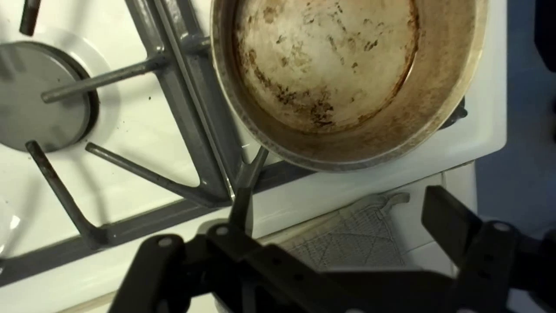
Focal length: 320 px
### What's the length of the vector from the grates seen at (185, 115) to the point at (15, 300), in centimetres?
22.7 centimetres.

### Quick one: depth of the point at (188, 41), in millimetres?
233 millimetres.

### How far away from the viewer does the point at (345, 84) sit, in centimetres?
24.0 centimetres.

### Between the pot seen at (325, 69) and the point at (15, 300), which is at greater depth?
The point at (15, 300).

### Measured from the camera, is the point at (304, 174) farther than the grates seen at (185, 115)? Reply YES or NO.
YES.

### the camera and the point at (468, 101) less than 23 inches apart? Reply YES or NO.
YES.

